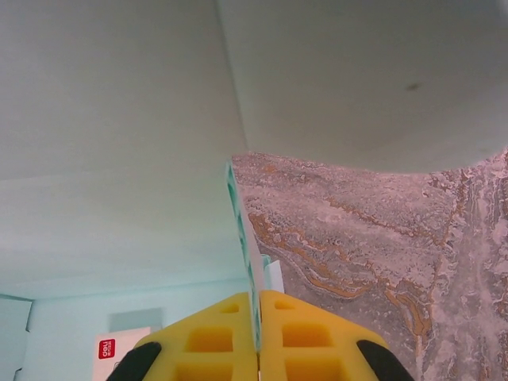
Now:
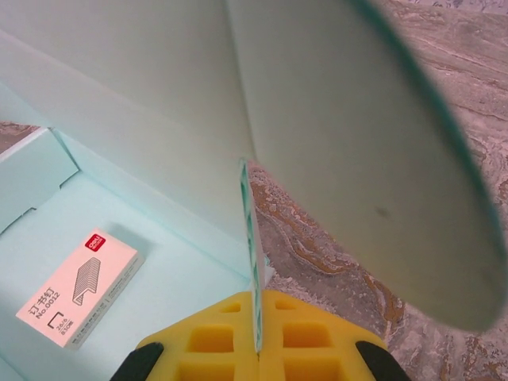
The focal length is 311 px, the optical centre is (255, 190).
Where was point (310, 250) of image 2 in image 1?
[325, 277]
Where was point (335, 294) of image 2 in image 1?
[360, 320]
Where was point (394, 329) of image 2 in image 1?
[426, 343]
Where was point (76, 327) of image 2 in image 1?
out of view
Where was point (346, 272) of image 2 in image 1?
[366, 292]
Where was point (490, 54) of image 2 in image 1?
out of view
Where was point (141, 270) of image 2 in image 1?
hidden
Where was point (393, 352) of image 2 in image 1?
[429, 367]
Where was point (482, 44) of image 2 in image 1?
out of view
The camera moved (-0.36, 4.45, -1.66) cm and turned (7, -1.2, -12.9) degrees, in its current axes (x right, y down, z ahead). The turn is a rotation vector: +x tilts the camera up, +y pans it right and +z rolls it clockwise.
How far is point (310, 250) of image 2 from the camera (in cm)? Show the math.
Same point in image 1: (325, 277)
Lens distortion: small
Without the rotation = (325, 277) rotated by (-7, 1.2, 12.9) degrees = (309, 335)
Parallax in y = 335 - 250 = 85 px
Pixels from centre = 335 - 190 = 145 px
Depth = (focal length * move down - pixels from centre * move ahead) / parallax = (311 * 4.45 - 145 * (-1.66)) / 85 = (1383.95 - (-240.7)) / 85 = 1624.65 / 85 = 19.1 cm
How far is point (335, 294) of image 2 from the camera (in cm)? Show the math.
Same point in image 1: (360, 320)
Lens distortion: small
Without the rotation = (360, 320) rotated by (-7, 1.2, 12.9) degrees = (336, 391)
Parallax in y = 391 - 294 = 97 px
Pixels from centre = 391 - 190 = 201 px
Depth = (focal length * move down - pixels from centre * move ahead) / parallax = (311 * 4.45 - 201 * (-1.66)) / 97 = (1383.95 - (-333.66)) / 97 = 1717.61 / 97 = 17.7 cm
